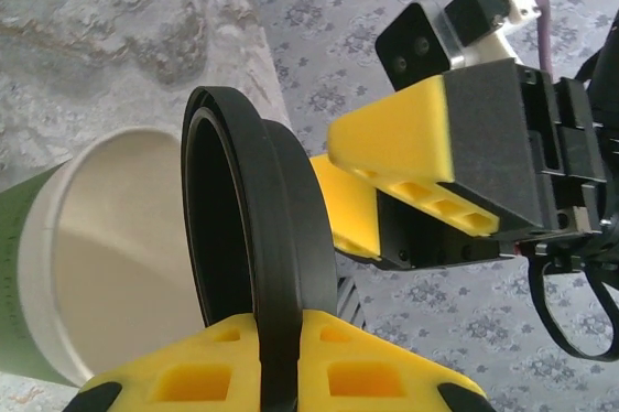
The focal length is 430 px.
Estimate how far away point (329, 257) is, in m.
0.094
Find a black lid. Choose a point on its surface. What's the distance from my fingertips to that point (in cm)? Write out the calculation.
Where the fingertips would meet: at (278, 339), depth ≈ 9.3 cm
Black lid: at (258, 226), depth ≈ 8.0 cm
Forward = object depth - fingertip depth = 8.0 - 9.3 = -1.3 cm
Right of the fingertips ≈ -0.4 cm
Down from the fingertips ≈ -2.6 cm
Total distance = sqrt(forward^2 + right^2 + down^2) = sqrt((-1.3)^2 + (-0.4)^2 + (-2.6)^2) = 2.9 cm
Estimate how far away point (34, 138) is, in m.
0.227
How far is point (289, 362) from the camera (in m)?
0.079
